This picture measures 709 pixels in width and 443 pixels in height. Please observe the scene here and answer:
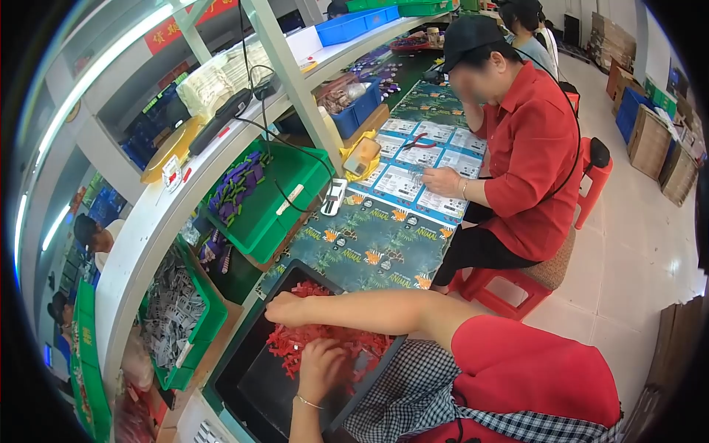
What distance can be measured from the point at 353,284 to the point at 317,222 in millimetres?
226

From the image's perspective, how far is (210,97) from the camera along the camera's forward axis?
0.457 m

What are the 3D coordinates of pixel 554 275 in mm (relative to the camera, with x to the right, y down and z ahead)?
(632, 193, 543)

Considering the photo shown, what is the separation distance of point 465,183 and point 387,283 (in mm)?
322

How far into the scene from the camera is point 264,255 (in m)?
0.563

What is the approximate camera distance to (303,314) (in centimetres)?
38.6

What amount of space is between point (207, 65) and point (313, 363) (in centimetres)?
77.4

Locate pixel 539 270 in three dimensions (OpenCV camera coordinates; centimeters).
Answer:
(59.1, 18.1, 58.7)

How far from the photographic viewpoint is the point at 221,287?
0.705 m

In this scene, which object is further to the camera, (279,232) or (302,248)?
(302,248)

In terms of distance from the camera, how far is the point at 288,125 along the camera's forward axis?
0.855m

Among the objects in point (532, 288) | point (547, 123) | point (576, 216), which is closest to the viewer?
point (547, 123)

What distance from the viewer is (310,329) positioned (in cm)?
45.3

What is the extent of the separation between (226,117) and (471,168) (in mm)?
700

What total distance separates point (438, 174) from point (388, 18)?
33.68 inches

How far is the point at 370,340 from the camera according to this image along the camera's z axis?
1.443 ft

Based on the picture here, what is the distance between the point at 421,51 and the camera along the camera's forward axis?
1324 mm

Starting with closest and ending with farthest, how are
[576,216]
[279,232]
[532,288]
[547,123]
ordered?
[547,123] < [279,232] < [532,288] < [576,216]

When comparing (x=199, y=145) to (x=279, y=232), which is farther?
(x=279, y=232)

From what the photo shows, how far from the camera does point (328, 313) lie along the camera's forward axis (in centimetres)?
38.1

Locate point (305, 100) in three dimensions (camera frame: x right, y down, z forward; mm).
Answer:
(-148, -294, 506)

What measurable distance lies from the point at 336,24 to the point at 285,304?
0.898 metres

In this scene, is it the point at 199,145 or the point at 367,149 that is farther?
the point at 367,149
